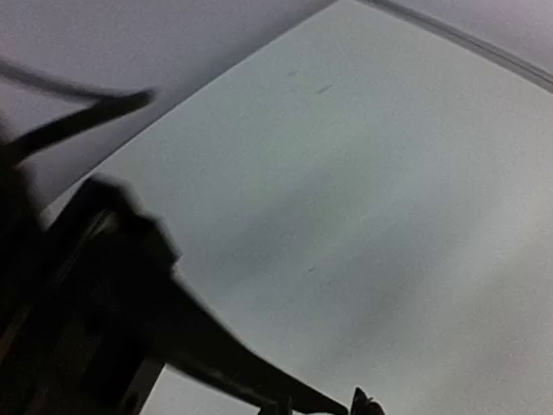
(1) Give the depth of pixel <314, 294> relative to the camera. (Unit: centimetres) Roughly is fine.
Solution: Approx. 44 cm.
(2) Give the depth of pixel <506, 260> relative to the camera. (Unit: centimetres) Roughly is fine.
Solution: Approx. 40 cm.
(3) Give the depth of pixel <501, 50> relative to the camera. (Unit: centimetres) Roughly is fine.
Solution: Approx. 56 cm.
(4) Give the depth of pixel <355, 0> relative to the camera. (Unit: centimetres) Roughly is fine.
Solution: Approx. 71 cm.
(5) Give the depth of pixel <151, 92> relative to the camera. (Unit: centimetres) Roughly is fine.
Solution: Approx. 63 cm.
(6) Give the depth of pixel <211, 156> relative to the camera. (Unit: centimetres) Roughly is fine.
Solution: Approx. 58 cm.
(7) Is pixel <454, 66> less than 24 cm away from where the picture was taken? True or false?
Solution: False.
